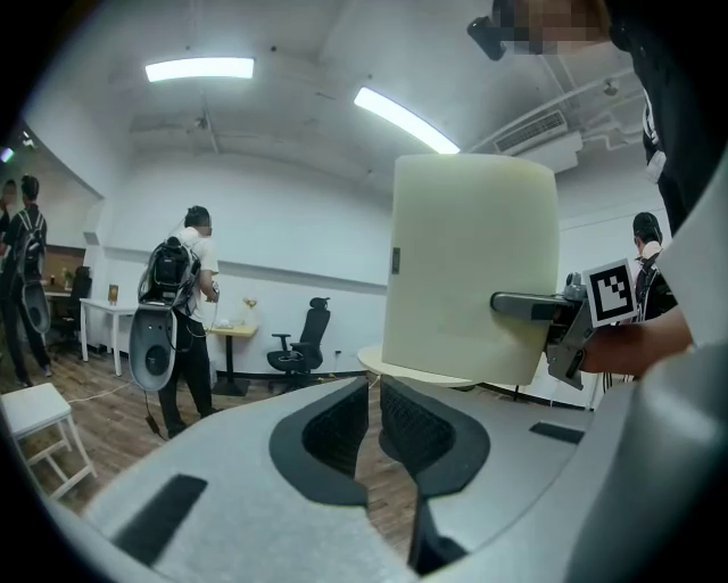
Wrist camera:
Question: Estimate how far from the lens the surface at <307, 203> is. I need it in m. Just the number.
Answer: 2.24

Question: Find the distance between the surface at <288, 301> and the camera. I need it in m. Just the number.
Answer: 2.16

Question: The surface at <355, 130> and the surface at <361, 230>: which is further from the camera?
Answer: surface at <361, 230>

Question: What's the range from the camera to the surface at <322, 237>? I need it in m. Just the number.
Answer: 2.32

